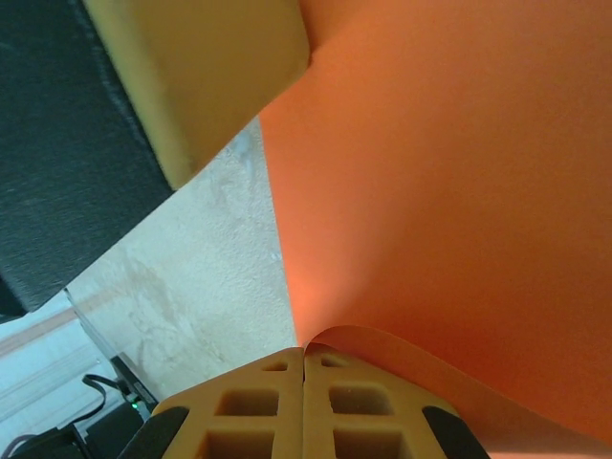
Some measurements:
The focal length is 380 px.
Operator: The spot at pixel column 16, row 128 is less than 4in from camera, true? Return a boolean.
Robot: True
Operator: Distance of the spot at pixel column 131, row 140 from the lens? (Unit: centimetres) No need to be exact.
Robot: 5cm
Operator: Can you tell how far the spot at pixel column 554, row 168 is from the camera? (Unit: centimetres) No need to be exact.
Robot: 5cm
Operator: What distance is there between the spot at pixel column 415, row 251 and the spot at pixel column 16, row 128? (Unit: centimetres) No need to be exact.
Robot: 7cm
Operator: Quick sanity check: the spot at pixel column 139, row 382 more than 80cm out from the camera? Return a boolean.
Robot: False
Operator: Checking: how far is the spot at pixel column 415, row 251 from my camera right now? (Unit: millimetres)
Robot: 79mm
